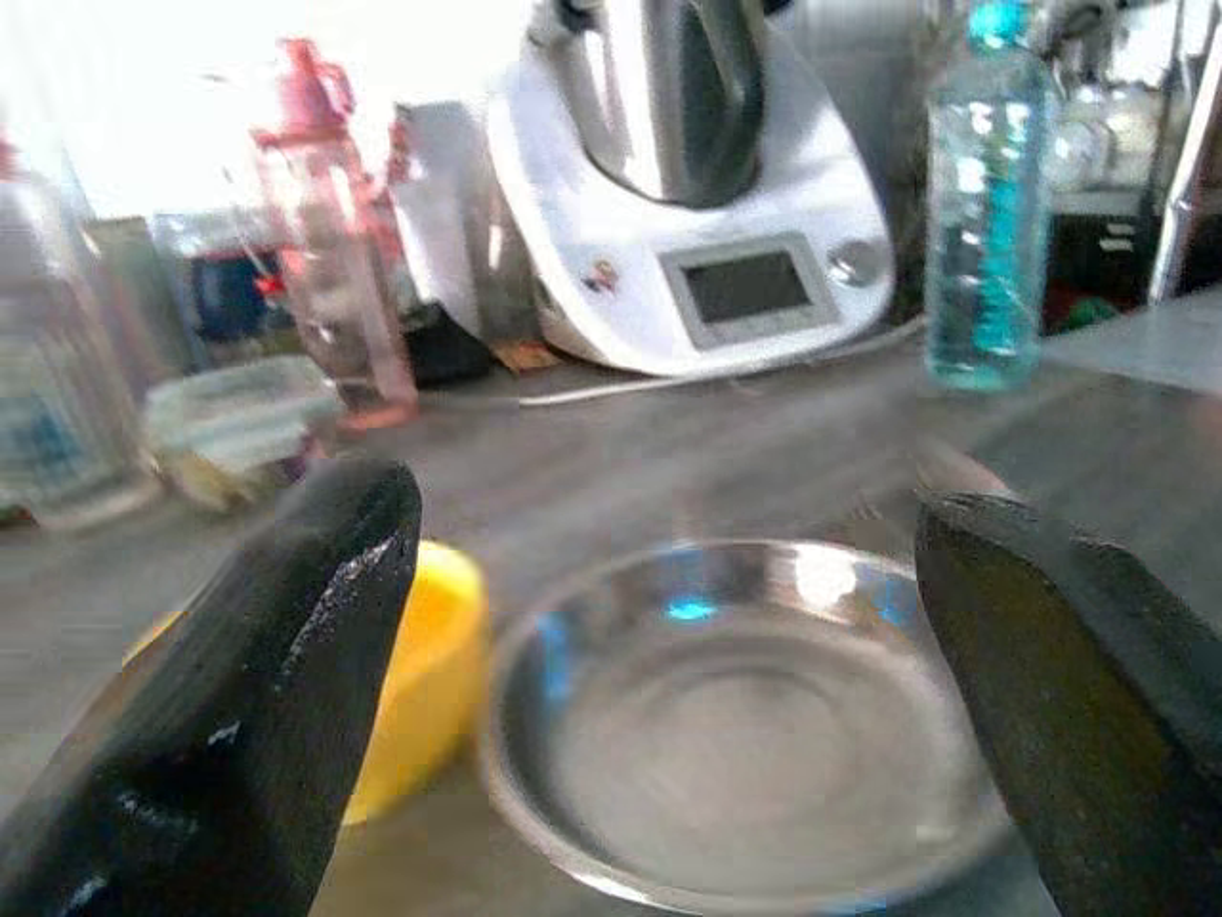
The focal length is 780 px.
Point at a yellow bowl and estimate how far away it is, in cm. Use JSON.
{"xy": [434, 682], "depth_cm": 22.9}
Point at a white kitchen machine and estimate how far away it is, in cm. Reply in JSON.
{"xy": [680, 170], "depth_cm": 60.5}
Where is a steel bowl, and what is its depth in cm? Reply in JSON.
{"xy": [728, 730], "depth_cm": 25.6}
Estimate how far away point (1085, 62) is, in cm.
73.3
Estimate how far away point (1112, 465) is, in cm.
40.1
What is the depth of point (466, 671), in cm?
24.4
